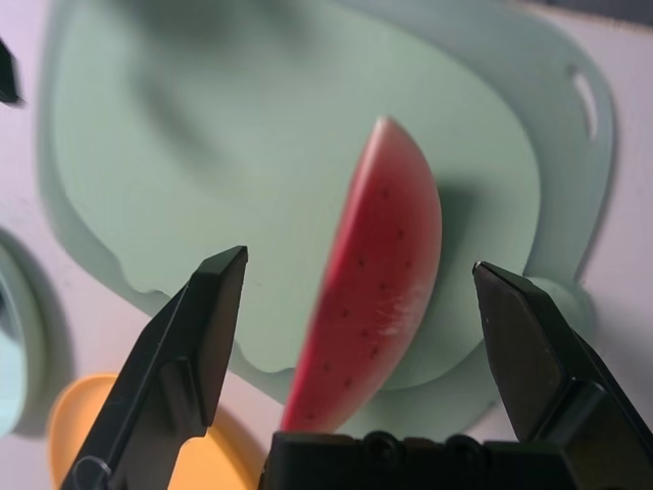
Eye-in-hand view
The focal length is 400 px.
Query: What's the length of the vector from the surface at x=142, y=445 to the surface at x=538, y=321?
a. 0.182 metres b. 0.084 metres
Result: b.
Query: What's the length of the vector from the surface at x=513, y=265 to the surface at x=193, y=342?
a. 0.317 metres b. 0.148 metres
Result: b.
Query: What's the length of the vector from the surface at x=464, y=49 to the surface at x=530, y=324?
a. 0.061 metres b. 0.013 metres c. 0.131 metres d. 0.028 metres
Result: c.
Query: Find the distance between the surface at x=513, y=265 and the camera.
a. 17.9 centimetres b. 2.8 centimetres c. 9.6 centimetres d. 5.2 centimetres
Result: a.
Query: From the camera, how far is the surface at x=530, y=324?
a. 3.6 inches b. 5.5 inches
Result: a.
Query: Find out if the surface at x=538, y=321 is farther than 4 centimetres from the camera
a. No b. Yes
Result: b.
